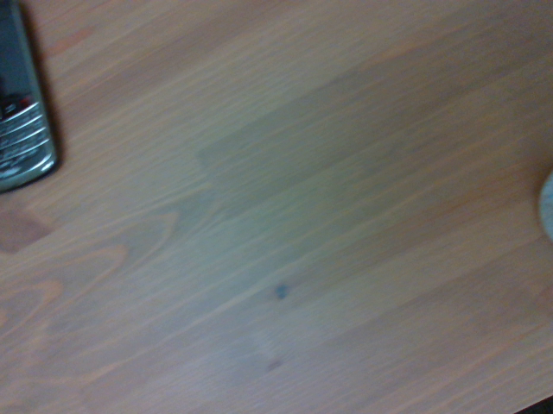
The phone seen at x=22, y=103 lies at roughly 31.2cm from the camera.
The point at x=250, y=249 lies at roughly 30.8cm from the camera.
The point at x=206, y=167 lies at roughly 30.7cm from the camera.
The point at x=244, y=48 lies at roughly 30.2cm from the camera.
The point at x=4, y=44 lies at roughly 31.2cm from the camera.
